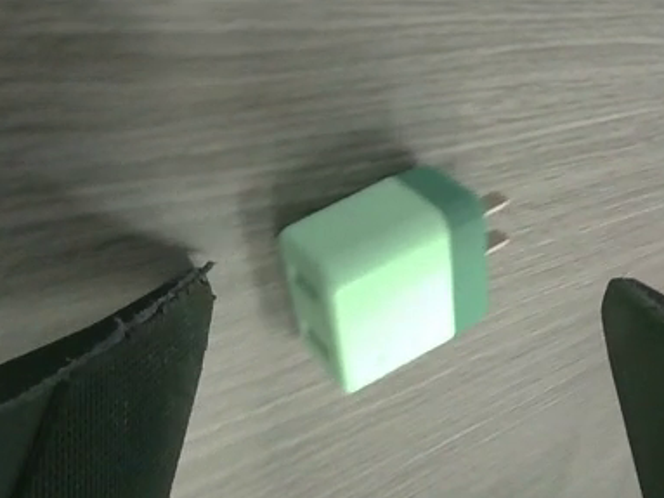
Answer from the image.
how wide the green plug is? approximately 0.052 m
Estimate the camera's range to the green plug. approximately 0.150 m
